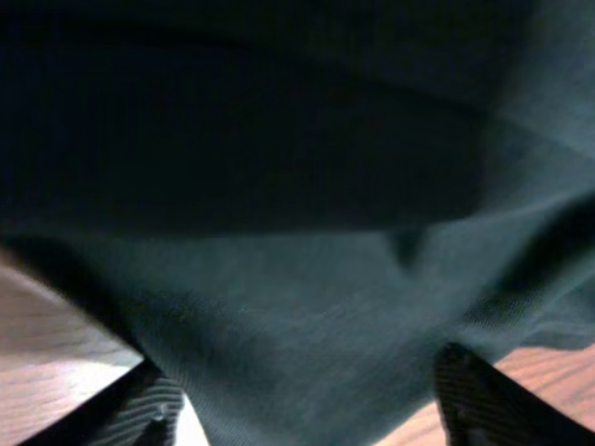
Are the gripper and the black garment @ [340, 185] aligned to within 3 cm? no
